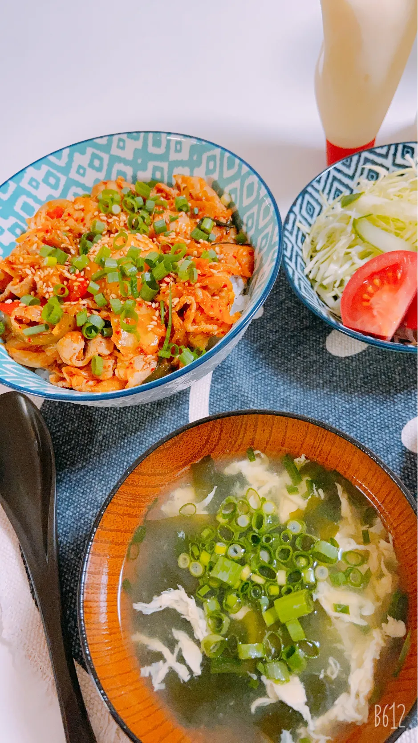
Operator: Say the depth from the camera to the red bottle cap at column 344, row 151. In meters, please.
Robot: About 0.471m from the camera.
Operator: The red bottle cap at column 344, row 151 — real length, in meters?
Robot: around 0.035m
